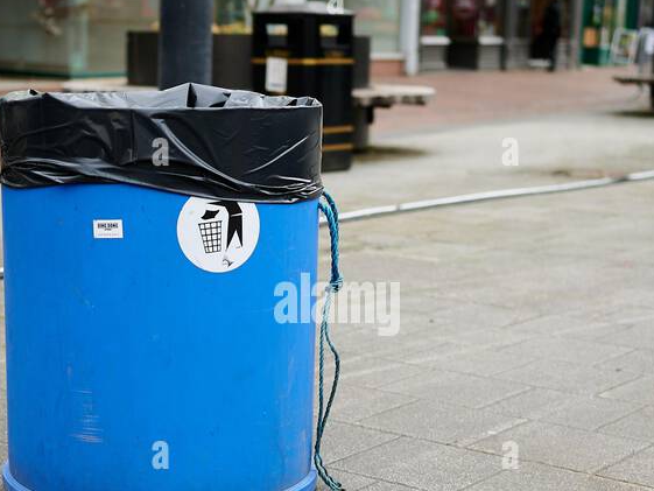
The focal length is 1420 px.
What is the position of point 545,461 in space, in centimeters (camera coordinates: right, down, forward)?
(78, 77, 504)

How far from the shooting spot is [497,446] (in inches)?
205

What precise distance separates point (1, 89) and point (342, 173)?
881 centimetres

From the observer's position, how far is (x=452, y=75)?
103 ft

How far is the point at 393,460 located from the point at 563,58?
34281mm

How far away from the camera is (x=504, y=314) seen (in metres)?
7.54

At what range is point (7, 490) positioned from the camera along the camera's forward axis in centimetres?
445

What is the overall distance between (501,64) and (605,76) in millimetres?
2875

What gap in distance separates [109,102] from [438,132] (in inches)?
560

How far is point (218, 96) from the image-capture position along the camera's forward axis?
4555mm

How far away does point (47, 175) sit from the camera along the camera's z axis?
4042mm

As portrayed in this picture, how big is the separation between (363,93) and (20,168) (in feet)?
35.4

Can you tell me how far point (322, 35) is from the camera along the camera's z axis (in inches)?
528

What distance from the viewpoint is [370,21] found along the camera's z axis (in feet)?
101

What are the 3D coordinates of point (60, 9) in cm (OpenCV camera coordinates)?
(-419, -368, 2269)

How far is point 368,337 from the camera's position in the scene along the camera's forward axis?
22.7 ft

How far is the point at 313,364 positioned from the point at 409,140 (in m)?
12.7

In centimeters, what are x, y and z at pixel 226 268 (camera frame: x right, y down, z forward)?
(-29, 7, 408)
